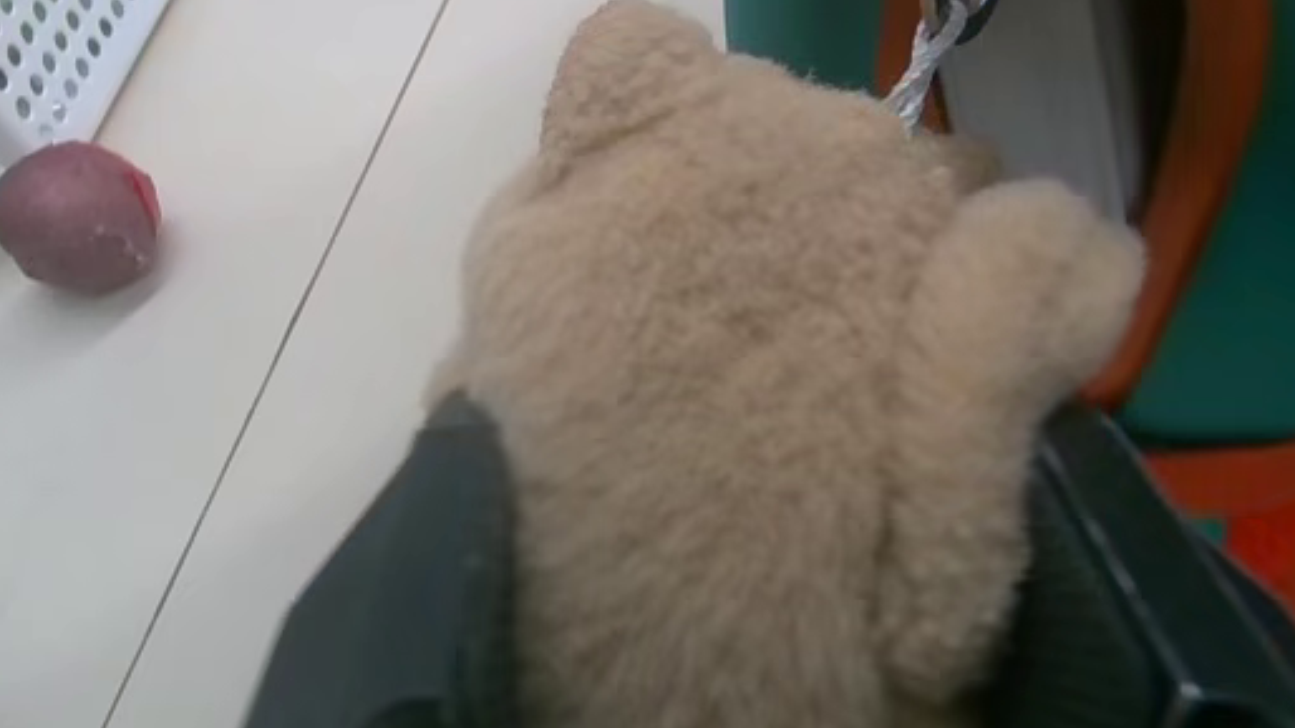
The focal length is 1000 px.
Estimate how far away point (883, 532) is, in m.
0.070
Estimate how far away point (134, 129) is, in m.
0.477
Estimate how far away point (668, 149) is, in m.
0.083
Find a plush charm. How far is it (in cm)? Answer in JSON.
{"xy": [744, 542], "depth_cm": 6.9}
